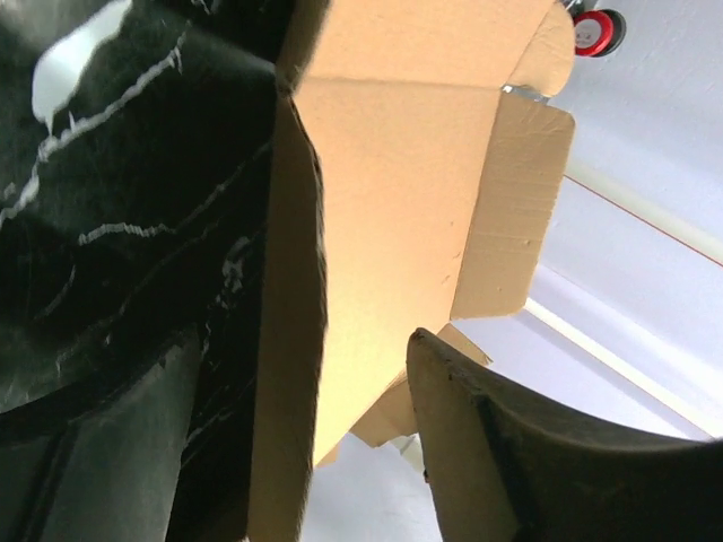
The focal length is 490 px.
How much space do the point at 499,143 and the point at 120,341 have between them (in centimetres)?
29.1

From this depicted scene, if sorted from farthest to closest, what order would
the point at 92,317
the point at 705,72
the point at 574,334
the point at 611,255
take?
the point at 574,334 > the point at 611,255 > the point at 705,72 > the point at 92,317

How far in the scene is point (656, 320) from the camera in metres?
0.998

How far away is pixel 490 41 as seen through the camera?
0.261m

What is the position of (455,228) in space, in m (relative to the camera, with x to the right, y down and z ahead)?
(0.064, -0.029, 0.345)

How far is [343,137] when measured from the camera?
0.173 m

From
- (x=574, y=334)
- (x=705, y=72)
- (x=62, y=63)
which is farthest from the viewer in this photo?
(x=574, y=334)

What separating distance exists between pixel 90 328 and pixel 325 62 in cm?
10.1

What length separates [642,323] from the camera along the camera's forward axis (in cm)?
102.2

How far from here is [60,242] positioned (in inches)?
3.98

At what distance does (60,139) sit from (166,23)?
0.101 feet

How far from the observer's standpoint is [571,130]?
351 millimetres

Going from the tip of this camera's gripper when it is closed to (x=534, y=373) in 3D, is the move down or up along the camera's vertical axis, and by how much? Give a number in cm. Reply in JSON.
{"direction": "down", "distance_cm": 18.6}

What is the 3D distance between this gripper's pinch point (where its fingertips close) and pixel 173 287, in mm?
44

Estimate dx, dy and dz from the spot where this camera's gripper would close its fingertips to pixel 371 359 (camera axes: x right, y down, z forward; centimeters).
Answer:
(2.4, 3.2, 13.6)

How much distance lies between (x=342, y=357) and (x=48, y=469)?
190mm

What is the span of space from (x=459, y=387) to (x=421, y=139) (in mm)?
165

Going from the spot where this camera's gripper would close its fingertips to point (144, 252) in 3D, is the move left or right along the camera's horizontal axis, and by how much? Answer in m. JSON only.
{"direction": "left", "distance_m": 0.041}

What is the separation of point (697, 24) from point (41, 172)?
0.569 metres

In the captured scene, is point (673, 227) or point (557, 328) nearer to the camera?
point (673, 227)

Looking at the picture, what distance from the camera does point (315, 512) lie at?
968mm

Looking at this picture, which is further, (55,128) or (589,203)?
(589,203)

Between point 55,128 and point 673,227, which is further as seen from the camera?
point 673,227

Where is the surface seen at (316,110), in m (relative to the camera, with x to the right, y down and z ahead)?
(-0.014, -0.050, 0.151)

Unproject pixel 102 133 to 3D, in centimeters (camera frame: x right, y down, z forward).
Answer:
(-5.3, -2.8, 9.4)

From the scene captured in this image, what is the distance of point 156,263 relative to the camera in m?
0.137

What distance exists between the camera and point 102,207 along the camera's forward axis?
0.106 meters
